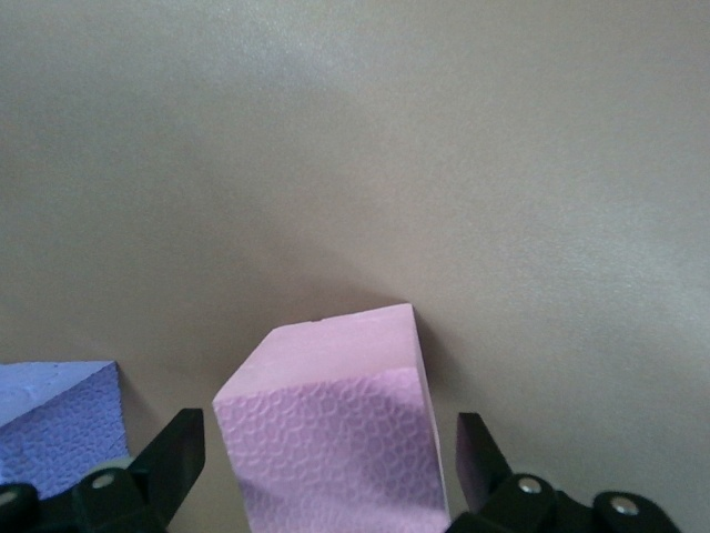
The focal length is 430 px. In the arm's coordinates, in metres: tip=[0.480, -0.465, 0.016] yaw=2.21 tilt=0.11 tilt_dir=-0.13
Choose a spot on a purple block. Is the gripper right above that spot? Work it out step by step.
Purple block: at (60, 408)
Where the gripper would land: (331, 434)
Gap right in the image ≈ -0.105 m
Gap up in the image ≈ 0.012 m
Image right, in the arm's axes = (cos(yaw), sin(yaw)) = (cos(2.21), sin(2.21)) = (-0.597, 0.803)
Image up, in the arm's axes = (-sin(yaw), cos(yaw)) = (-0.803, -0.597)
Move = gap right · image right + gap up · image up = -0.105 · (-0.597, 0.803) + 0.012 · (-0.803, -0.597) = (0.053, -0.091) m
New position = tip + move = (0.480, -0.465) + (0.053, -0.091) = (0.533, -0.556) m
Length of the move = √(0.053² + (-0.091)²) = 0.105 m
Lined up (within 0.02 m)? 0.105 ≥ 0.02, so no
